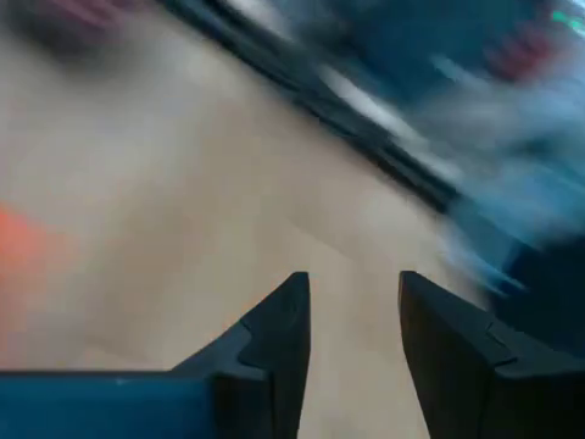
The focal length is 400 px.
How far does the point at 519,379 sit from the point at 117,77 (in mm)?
377

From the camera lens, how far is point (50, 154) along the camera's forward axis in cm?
28.2

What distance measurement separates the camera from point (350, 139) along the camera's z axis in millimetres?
549

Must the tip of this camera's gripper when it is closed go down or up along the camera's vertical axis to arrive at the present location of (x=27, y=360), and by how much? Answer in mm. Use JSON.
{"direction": "down", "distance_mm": 55}

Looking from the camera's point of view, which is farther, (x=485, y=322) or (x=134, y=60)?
(x=134, y=60)

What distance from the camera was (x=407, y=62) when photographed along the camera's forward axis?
20.44 inches

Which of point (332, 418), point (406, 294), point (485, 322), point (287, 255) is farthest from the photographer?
point (287, 255)

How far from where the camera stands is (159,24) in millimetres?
417

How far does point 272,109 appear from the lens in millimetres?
469

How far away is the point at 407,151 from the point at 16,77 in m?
0.462

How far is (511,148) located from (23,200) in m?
0.580

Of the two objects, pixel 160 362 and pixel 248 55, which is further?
pixel 248 55

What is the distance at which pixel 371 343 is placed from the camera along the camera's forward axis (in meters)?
0.384

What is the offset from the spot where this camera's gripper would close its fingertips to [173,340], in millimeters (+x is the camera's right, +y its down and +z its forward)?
(-98, 61, 162)

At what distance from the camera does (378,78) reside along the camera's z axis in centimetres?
53.3

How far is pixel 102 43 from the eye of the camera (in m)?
0.346

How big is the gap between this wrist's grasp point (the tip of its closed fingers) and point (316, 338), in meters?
0.251

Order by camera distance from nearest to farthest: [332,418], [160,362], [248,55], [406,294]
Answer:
[406,294]
[160,362]
[332,418]
[248,55]

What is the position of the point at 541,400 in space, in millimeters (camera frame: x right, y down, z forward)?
(31, 22, 46)

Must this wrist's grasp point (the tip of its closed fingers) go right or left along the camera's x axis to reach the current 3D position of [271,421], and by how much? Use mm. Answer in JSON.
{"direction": "left", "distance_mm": 22}

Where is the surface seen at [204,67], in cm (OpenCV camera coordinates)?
(-9.3, -16.1, 42.9)

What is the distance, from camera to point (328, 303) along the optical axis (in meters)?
0.375

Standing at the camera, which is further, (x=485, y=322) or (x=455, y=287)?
(x=455, y=287)

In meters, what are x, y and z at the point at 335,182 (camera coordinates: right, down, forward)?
(0.054, -0.045, 0.480)

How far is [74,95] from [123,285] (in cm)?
15.7

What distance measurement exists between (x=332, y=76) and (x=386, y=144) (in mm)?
127

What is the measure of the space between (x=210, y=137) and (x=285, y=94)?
0.523 ft
